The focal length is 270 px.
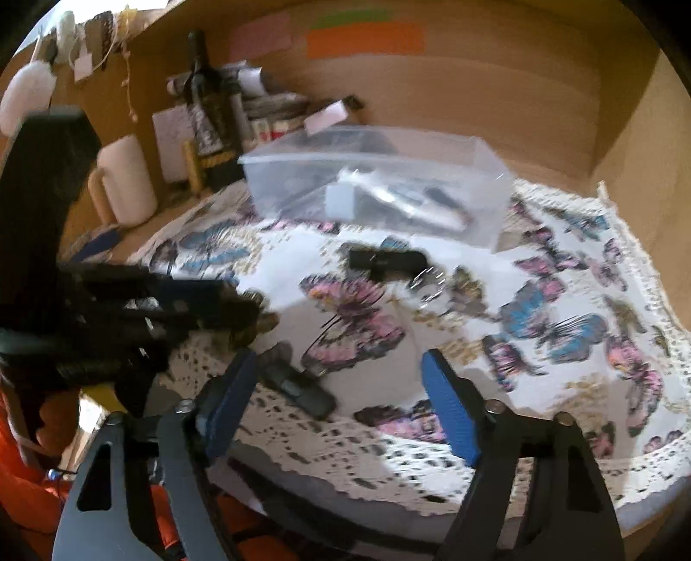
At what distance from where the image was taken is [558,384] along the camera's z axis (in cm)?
11.1

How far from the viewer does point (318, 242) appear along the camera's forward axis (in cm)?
24.0

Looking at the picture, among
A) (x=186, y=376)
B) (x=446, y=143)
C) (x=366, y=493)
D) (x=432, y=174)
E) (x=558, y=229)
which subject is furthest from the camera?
(x=446, y=143)

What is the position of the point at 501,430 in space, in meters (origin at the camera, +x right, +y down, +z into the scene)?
(0.049, 0.043, 0.061)

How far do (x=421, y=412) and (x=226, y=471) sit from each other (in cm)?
10.2

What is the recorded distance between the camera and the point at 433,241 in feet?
0.764

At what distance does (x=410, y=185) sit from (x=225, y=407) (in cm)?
20.7

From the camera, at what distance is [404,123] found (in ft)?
1.268

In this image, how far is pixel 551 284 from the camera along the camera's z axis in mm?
179

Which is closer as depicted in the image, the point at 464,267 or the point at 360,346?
the point at 360,346

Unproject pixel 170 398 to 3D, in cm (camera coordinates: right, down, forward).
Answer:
(-10.2, 6.7, 12.8)

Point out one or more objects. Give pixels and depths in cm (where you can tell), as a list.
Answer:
- dark bottle [207, 108]: 29.2 cm
- ring [429, 285]
- cream mug [125, 181]: 29.9 cm

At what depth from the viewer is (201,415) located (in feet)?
0.224

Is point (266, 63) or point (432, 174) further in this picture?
point (266, 63)

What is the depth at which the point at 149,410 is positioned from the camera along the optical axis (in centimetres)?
12.0

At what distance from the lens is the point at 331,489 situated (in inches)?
3.62

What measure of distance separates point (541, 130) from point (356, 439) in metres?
0.492

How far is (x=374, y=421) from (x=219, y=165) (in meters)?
0.404
